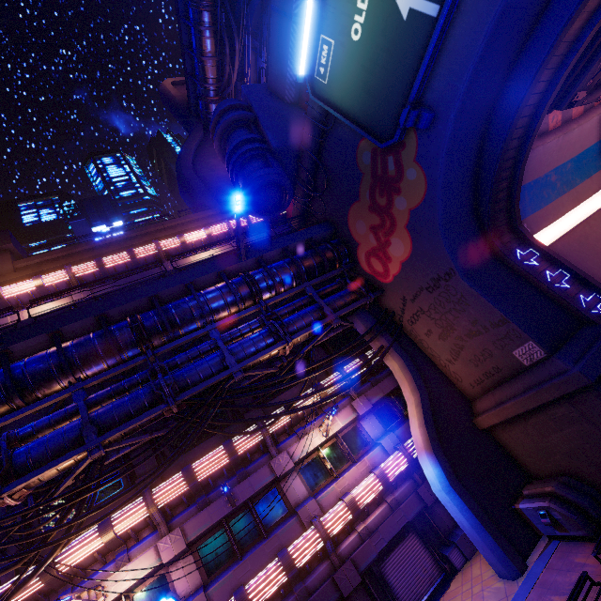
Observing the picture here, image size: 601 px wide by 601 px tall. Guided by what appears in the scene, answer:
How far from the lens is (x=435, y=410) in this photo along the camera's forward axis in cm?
1303

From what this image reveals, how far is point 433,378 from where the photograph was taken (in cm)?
1395

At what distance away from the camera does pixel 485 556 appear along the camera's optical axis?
1062 centimetres

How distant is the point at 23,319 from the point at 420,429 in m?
20.6

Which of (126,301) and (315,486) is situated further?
(315,486)

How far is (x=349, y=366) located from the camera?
54.4 feet

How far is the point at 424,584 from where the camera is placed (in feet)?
40.5

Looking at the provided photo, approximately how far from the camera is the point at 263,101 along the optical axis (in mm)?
17906

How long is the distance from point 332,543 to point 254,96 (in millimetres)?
23288

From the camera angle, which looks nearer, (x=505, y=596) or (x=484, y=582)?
(x=505, y=596)

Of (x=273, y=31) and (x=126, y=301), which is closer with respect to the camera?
(x=126, y=301)

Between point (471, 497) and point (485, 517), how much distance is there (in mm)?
685

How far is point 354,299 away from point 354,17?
35.7 feet

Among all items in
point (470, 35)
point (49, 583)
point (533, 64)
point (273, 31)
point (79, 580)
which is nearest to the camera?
point (470, 35)

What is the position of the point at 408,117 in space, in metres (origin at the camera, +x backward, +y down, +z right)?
(-10.02, -6.09, 3.62)

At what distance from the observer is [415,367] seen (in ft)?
45.6

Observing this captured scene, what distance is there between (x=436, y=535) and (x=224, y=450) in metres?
10.1

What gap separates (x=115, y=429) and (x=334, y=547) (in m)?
10.0

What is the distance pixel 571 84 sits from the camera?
1112cm

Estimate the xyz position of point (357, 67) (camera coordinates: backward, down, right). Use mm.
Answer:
(-11039, -8573, 2087)

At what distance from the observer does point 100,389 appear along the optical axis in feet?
47.8

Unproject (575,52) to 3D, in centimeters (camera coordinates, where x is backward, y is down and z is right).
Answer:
(-1010, -835, 923)

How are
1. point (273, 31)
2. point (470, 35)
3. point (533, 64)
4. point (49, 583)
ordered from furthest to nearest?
point (273, 31)
point (49, 583)
point (533, 64)
point (470, 35)
